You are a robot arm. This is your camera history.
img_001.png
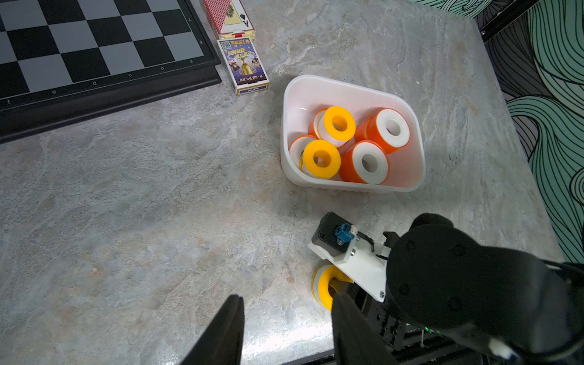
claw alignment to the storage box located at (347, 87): right by 10.0 centimeters, up by 7.0 centimeters
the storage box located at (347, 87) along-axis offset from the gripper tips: 31.4 centimeters
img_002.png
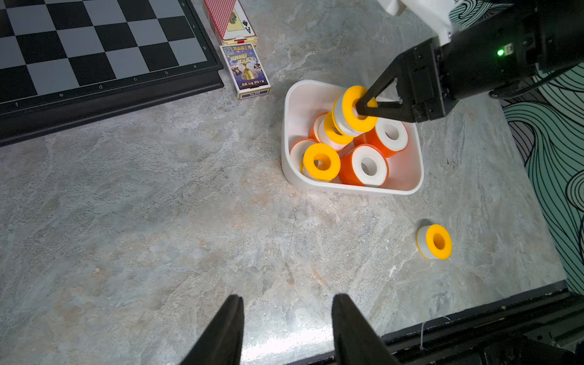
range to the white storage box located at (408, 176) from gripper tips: 35.3 centimeters
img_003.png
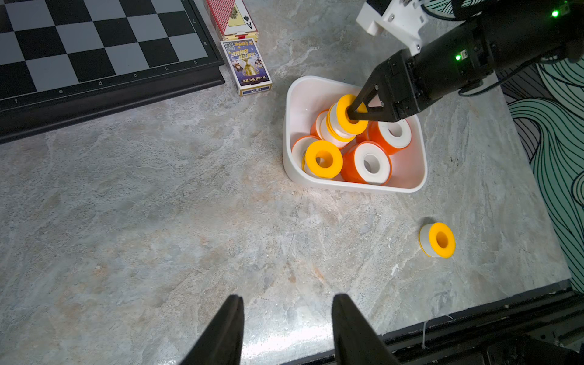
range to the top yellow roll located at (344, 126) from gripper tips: 27.6 centimeters
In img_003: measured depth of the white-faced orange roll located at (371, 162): 34.2 centimeters
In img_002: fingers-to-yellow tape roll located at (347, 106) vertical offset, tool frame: up by 5.2 centimeters
